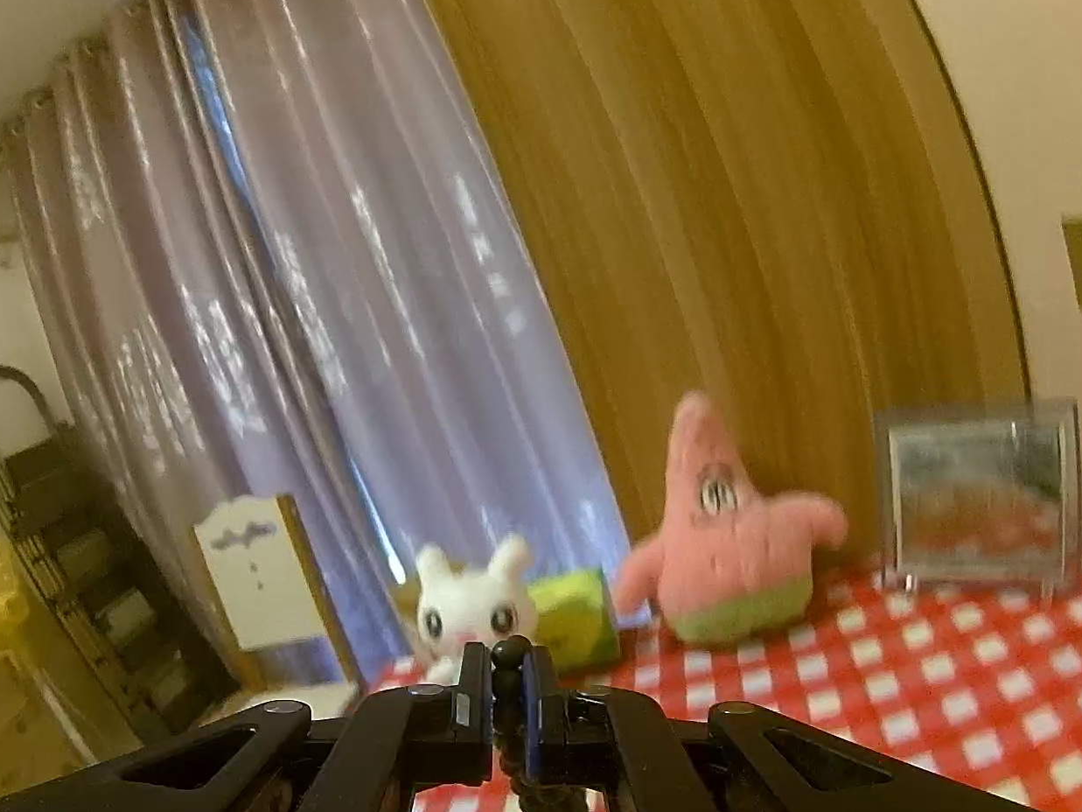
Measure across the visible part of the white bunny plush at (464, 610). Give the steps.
True size ≈ 12.1 cm
Endpoints: (417, 617), (532, 602)
Size in pixels = √((532 - 417)² + (617 - 602)²) = 116 px
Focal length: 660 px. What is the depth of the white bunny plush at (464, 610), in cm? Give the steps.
Depth = focal length × true size / size in pixels = 660 × 12.1 / 116 = 68.8 cm
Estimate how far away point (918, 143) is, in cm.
51.0
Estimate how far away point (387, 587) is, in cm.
184.9
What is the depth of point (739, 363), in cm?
64.3
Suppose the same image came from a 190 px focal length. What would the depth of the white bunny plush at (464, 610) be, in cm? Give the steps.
Depth = focal length × true size / size in pixels = 190 × 12.1 / 116 = 19.8 cm
